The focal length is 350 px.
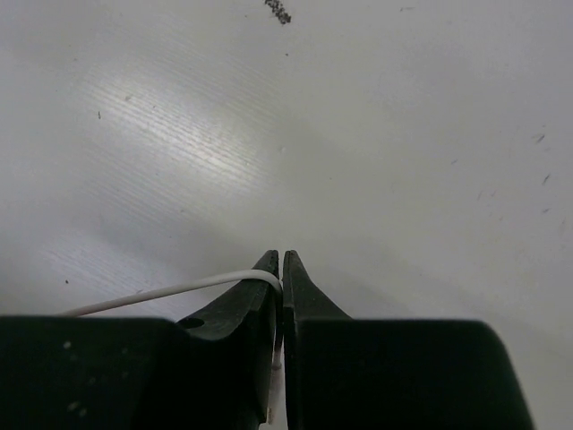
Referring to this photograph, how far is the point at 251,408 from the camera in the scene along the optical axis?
0.236 ft

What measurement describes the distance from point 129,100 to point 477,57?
311 millimetres

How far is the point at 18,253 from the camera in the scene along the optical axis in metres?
0.30

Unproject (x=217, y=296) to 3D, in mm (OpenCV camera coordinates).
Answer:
(-68, 73, 308)

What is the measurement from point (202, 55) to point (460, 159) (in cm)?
24.6

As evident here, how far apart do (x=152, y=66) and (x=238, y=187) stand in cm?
12.9

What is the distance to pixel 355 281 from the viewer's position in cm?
31.2

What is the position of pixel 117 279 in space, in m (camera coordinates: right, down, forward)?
(-0.154, 0.059, 0.305)

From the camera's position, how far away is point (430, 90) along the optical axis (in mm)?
311

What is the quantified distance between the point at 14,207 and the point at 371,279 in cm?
31.7

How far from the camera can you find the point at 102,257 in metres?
0.30

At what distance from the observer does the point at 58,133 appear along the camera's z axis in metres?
0.30

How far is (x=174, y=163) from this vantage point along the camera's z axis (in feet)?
1.00

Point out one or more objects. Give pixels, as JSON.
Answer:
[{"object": "white cable", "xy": [170, 290]}]

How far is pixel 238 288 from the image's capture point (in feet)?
0.33
